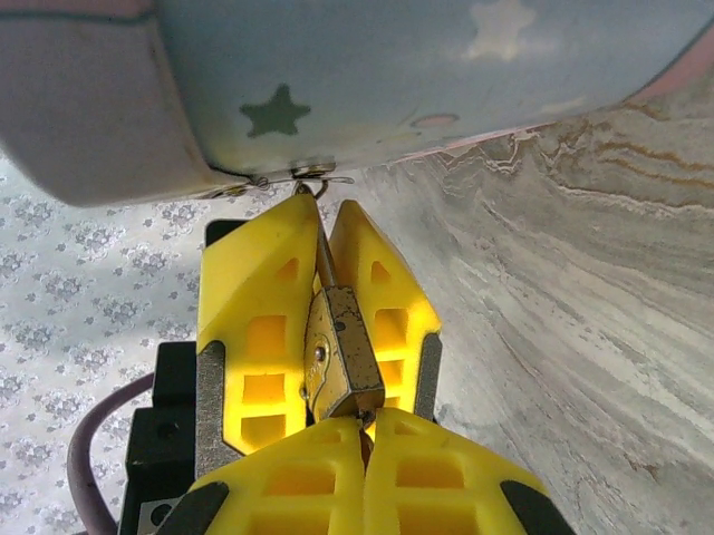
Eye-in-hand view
camera-to-key at pixel (363, 416) distance = 8 cm.
distance from camera to the padlock at pixel (340, 357) = 8 cm.
viewer distance to the spot at (681, 297) = 8 cm.
the spot at (66, 322) depth (from camera) = 63 cm.
the spot at (523, 336) → the padlock at pixel (340, 357) length = 10 cm.
the spot at (519, 324) depth beyond the spot at (594, 312) = 5 cm.
range to the spot at (523, 336) = 16 cm.
